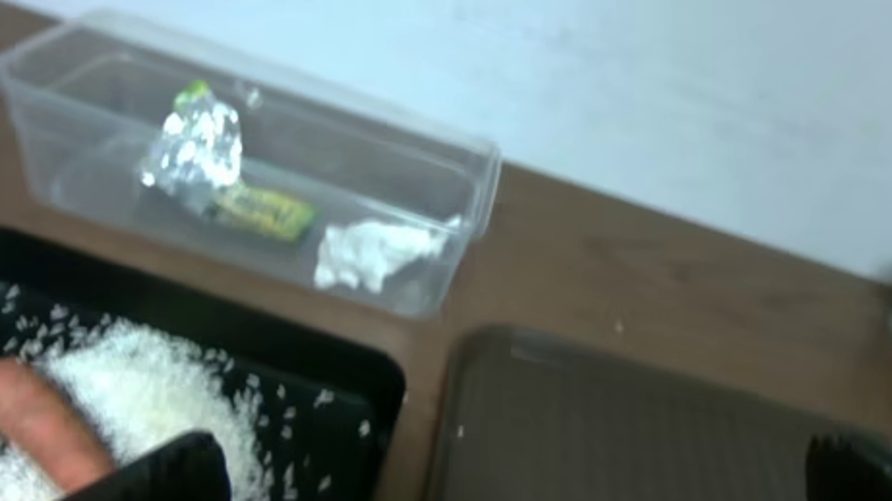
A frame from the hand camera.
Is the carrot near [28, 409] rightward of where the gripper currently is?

no

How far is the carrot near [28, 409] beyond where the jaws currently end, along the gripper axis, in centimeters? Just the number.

16.6

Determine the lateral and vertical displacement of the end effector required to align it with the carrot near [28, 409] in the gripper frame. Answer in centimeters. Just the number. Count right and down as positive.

-23.8, 13.4

